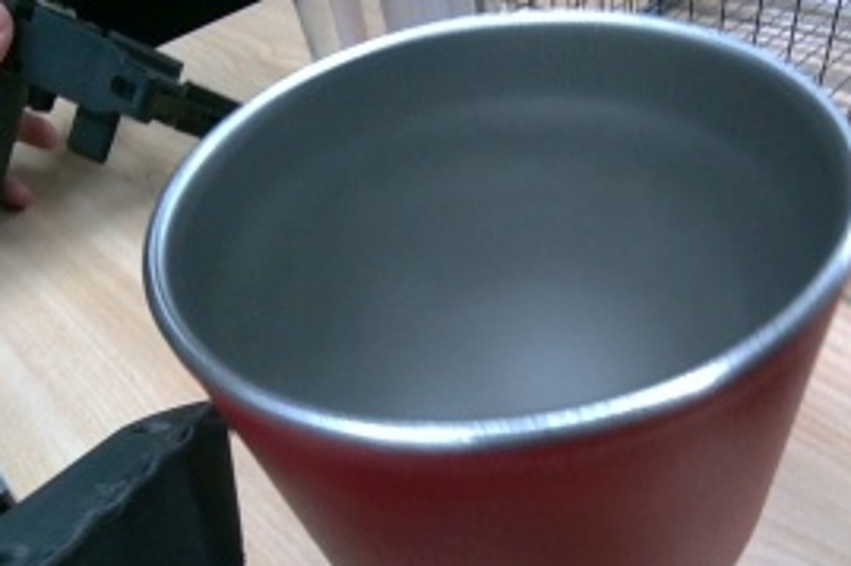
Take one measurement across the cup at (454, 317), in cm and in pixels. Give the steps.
Actual size ≈ 9.0 cm
Edges: (160, 207), (782, 441)
Size in pixels = √((782 − 160)² + (441 − 207)²) = 665 px
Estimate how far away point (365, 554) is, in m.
0.091
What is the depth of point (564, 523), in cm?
7.7
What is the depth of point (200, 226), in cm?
10.1
